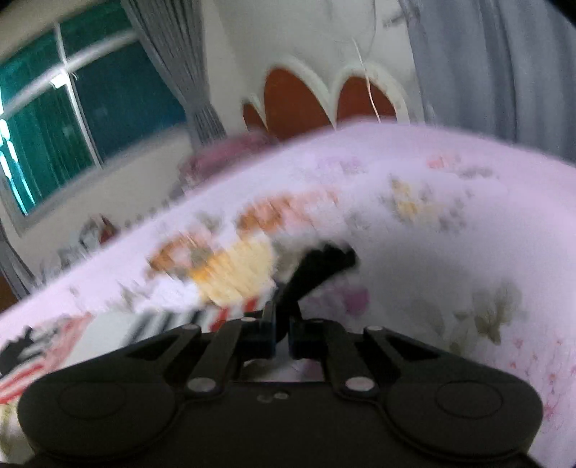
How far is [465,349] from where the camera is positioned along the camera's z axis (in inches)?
5.21

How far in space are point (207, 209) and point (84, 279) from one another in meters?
0.297

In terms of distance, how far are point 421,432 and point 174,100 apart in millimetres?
2088

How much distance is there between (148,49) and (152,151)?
0.763 meters

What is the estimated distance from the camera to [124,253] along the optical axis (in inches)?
17.91

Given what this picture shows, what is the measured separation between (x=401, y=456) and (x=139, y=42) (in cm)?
224.6

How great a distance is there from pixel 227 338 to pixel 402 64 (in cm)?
88.7

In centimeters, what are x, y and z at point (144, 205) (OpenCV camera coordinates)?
(-99.7, -28.6, 169.7)

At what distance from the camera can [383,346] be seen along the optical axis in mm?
73

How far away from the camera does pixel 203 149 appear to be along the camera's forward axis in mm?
1174

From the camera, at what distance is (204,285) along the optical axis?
0.287 meters

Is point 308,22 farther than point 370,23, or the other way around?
point 308,22

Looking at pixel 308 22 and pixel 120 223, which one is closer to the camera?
pixel 308 22

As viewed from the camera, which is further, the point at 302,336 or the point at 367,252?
the point at 367,252

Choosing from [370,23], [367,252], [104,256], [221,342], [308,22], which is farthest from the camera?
[308,22]

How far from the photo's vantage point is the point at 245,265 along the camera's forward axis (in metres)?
0.289

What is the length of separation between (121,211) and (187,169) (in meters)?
0.914

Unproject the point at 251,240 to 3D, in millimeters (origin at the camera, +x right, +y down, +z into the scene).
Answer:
(-41, -6, 330)

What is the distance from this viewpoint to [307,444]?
39 mm

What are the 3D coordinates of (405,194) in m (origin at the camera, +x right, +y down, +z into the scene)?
(0.147, -0.061, 0.296)

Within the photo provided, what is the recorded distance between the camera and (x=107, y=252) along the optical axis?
1.617 feet

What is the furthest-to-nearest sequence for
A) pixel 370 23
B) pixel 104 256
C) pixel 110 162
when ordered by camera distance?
pixel 110 162 > pixel 370 23 > pixel 104 256

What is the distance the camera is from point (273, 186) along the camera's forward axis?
1.491ft
